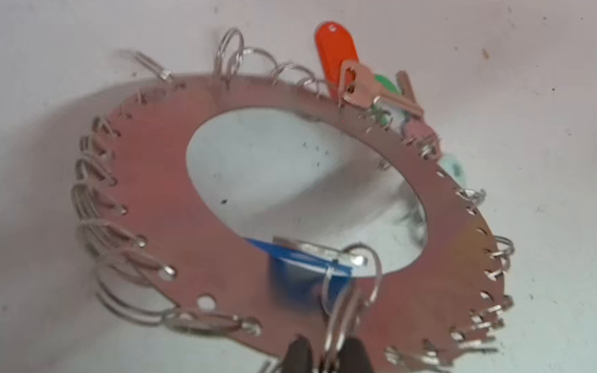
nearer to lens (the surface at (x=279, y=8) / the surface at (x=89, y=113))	the surface at (x=89, y=113)
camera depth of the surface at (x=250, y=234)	19.6 cm
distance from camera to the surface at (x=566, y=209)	28.5 cm
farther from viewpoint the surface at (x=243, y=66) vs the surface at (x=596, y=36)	the surface at (x=596, y=36)
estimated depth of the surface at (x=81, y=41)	19.2 cm
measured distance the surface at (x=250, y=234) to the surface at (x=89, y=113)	7.6 cm
